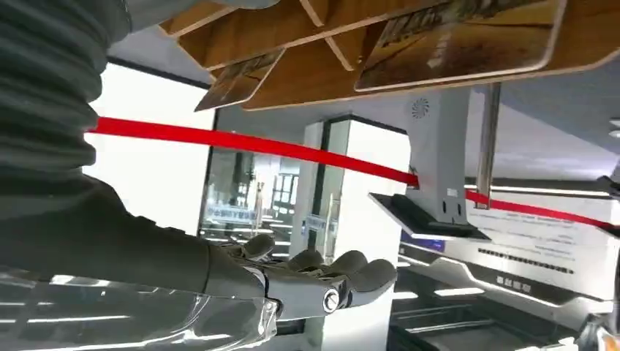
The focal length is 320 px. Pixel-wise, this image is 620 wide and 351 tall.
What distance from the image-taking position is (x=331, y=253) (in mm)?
3727
